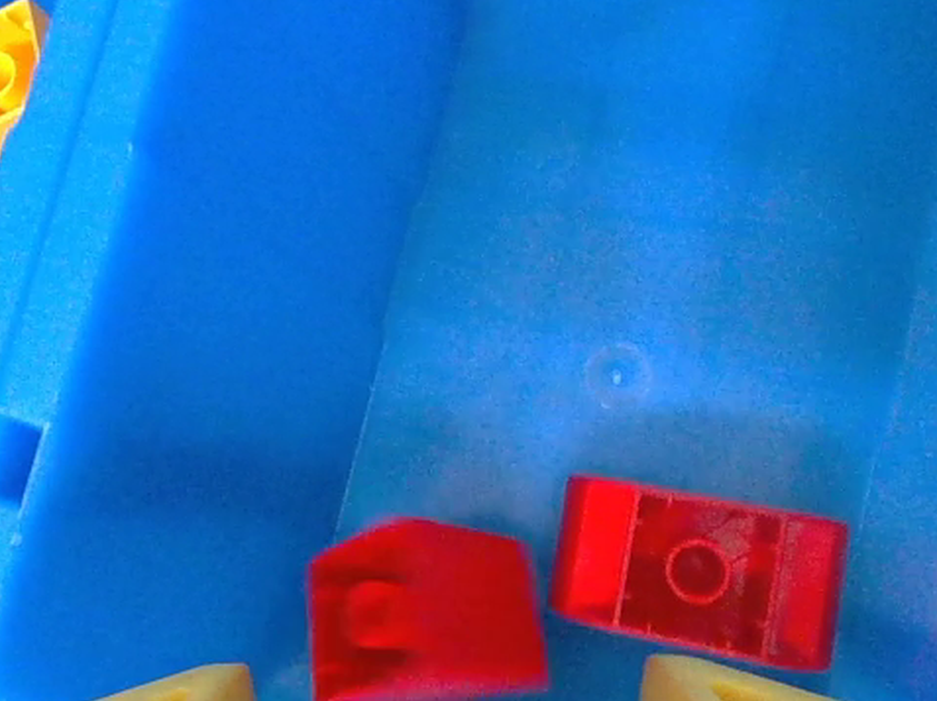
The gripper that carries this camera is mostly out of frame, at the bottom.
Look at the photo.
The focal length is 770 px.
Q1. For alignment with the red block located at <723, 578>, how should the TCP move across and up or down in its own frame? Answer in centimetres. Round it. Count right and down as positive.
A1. +6, +3

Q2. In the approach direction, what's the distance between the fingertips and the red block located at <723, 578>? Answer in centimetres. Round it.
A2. 6

